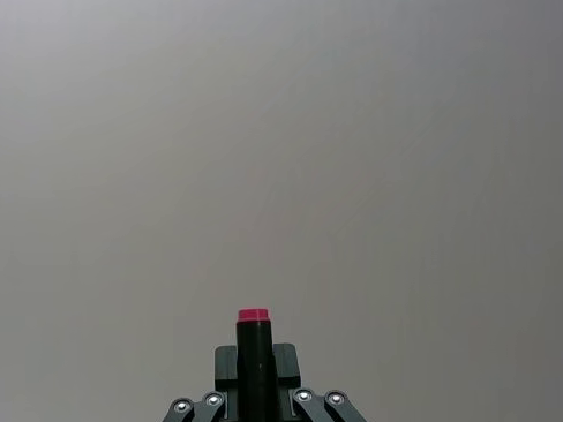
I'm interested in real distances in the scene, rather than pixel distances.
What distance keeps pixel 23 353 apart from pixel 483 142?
496 mm

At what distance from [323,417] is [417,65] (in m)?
0.30

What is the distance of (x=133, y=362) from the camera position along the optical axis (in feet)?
1.41

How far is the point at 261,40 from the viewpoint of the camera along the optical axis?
1.303 feet

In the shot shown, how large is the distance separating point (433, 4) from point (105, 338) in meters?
0.41

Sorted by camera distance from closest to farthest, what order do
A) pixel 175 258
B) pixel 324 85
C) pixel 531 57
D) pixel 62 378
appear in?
pixel 531 57 < pixel 324 85 < pixel 175 258 < pixel 62 378

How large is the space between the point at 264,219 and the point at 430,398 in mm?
187

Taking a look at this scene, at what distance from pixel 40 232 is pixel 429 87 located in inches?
16.01

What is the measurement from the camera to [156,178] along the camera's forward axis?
42.9 cm

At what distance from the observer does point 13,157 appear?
0.49m

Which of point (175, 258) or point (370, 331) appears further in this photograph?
point (175, 258)

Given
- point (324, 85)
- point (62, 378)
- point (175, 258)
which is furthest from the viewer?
point (62, 378)

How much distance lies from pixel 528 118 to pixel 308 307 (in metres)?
0.21

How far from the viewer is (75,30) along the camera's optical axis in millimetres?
464

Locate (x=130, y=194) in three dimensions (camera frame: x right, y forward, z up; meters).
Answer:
(-0.148, 0.438, 0.016)

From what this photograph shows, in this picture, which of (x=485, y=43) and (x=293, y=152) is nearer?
(x=485, y=43)

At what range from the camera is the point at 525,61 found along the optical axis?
32.8 centimetres

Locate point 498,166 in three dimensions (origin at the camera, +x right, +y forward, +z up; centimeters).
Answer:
(15.1, 33.0, 3.1)

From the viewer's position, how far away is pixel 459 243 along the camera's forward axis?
0.34 m

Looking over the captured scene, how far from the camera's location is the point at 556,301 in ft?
1.03

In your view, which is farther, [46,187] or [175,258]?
[46,187]

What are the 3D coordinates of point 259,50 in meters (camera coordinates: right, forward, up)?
(-0.020, 0.398, 0.140)

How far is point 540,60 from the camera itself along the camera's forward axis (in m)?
0.33
